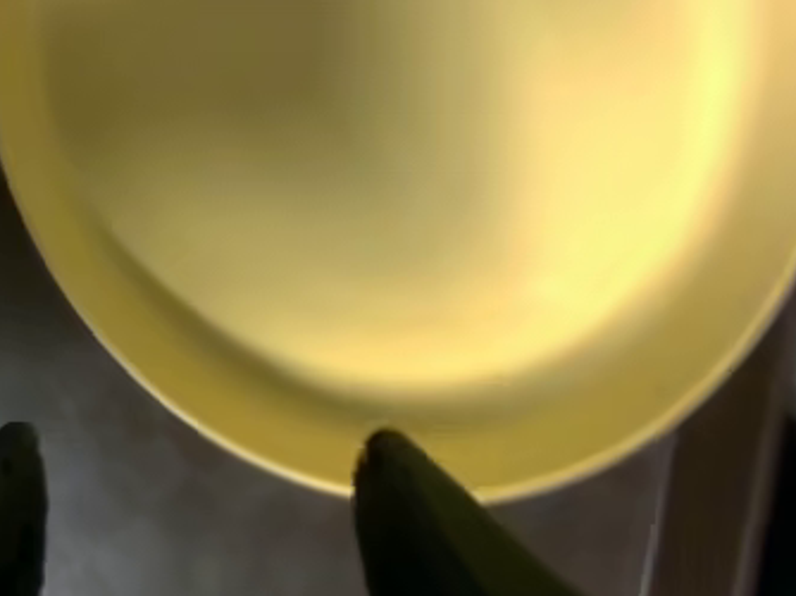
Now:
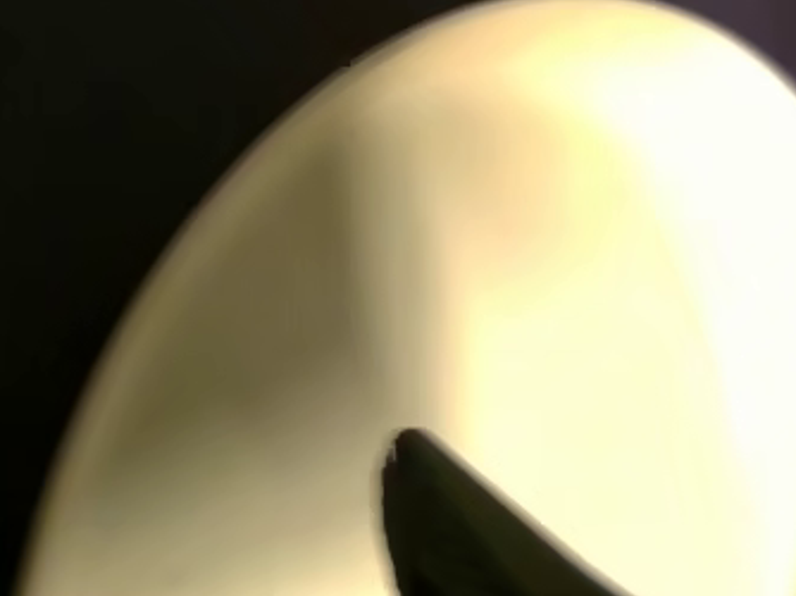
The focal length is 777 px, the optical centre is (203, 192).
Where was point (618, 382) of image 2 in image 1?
[503, 303]
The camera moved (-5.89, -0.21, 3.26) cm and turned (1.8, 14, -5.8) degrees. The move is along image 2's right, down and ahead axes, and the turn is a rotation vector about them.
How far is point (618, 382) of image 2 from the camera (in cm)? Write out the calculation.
Same point in image 1: (503, 303)
Lens distortion: small
Without the rotation = (503, 303) rotated by (-1.8, -14, 5.8) degrees = (288, 340)
Shift in x = 288 - 618 = -330 px
Pixels from centre = 288 - 203 = 85 px
Depth = (focal length × move right - pixels from centre × move ahead) / shift = (777 × (-5.89) - 85 × 3.26) / (-330) = (-4576.53 - 277.1) / (-330) = -4853.63 / (-330) = 14.7 cm
